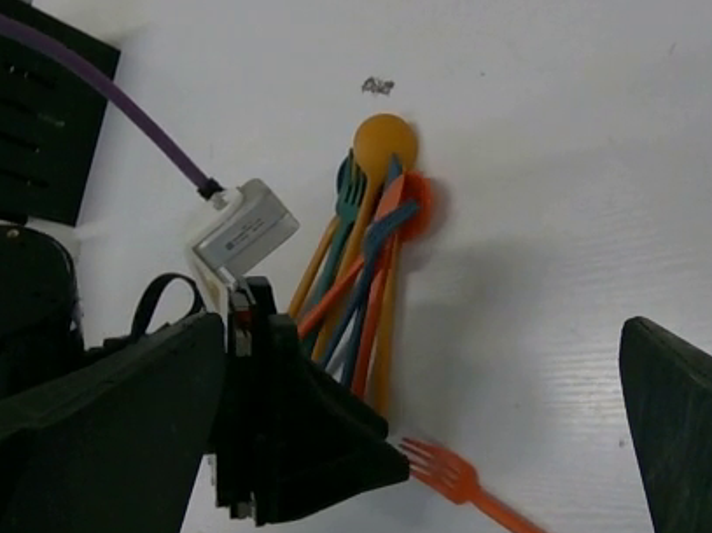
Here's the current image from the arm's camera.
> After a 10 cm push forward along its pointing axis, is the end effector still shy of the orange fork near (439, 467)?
Nope
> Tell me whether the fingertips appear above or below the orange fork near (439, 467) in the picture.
Above
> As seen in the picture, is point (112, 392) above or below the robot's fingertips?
Below
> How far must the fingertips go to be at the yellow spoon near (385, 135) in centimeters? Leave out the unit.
30.4
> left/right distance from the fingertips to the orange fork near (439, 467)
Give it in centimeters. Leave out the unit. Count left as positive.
-0.2
